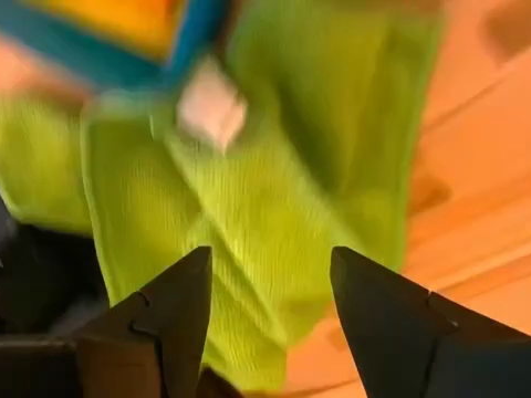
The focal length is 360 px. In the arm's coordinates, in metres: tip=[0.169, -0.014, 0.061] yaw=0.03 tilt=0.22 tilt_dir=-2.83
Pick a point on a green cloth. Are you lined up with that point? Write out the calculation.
Green cloth: at (263, 189)
Spot straight below the gripper: (294, 198)
Error right in the image: about -0.013 m
Error up in the image: about 0.004 m
Image right, in the arm's axes = (cos(yaw), sin(yaw)) = (cos(0.03), sin(0.03)) = (1.000, 0.030)
Image up, in the arm's axes = (-sin(yaw), cos(yaw)) = (-0.030, 1.000)
Move = error right * image right + error up * image up = -0.013 * (1.000, 0.030) + 0.004 * (-0.030, 1.000) = (-0.013, 0.004) m
New position = tip + move = (0.169, -0.014) + (-0.013, 0.004) = (0.156, -0.010) m
Length of the move = sqrt((-0.013)^2 + 0.004^2) = 0.014 m
Lined up (within 0.02 m)? 0.014 < 0.02, so yes
